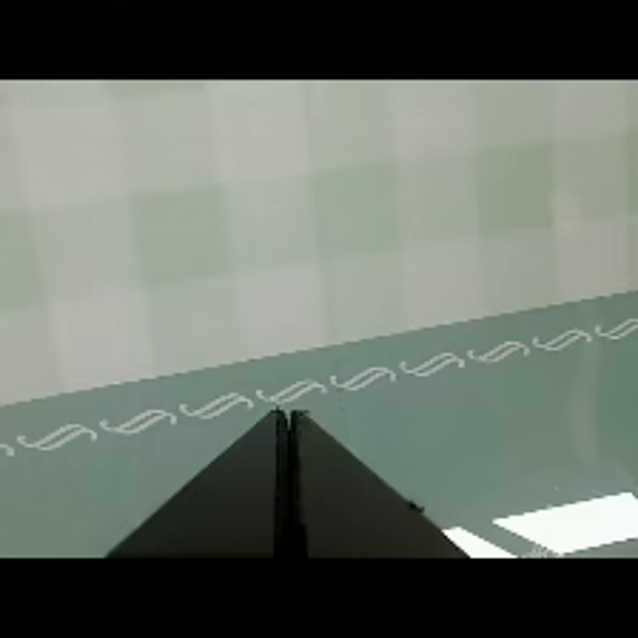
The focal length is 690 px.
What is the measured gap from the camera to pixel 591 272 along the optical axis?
340 mm

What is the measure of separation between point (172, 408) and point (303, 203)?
0.353ft

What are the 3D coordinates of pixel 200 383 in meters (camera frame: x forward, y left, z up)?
(0.305, 0.043, -0.024)

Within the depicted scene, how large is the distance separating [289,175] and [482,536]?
208mm

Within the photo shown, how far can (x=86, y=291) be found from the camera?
0.287 m

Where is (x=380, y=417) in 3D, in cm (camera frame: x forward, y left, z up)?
(32.8, -4.0, -4.2)

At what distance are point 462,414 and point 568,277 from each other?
85mm

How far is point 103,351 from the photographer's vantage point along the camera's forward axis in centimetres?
29.3

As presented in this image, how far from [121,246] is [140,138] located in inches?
1.78

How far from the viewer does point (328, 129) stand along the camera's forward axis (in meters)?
0.297

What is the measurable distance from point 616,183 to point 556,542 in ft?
0.616

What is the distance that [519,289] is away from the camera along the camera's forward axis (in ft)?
1.092

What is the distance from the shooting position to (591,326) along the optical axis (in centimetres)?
34.6

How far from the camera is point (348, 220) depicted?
0.307 meters

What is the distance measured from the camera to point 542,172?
0.323 metres

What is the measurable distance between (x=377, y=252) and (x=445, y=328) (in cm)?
5.1

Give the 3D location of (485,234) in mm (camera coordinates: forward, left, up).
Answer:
(323, -89, 45)

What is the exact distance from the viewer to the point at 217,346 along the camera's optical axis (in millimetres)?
304
